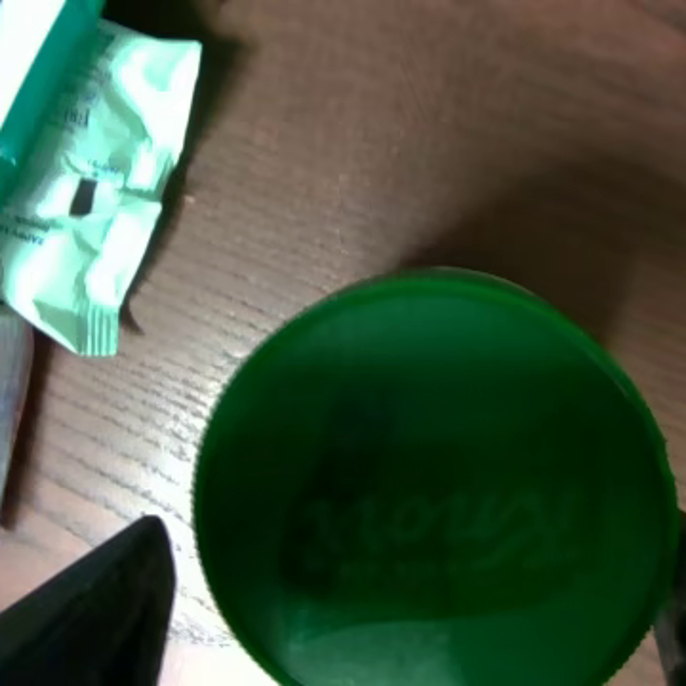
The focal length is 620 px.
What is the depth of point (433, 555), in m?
0.080
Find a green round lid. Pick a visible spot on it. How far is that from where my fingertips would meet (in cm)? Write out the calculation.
Where the fingertips would meet: at (393, 567), depth ≈ 9.5 cm
Green round lid: at (435, 515), depth ≈ 8.0 cm
Ahead = object depth − fingertip depth = 8.0 − 9.5 = -1.5 cm
Right of the fingertips ≈ 0.5 cm
Down from the fingertips ≈ -1.2 cm
Straight-line distance = √(ahead² + right² + down²) = √((-1.5)² + 0.5² + (-1.2)²) = 2.0 cm
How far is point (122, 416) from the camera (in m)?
0.174
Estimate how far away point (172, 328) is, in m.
0.170
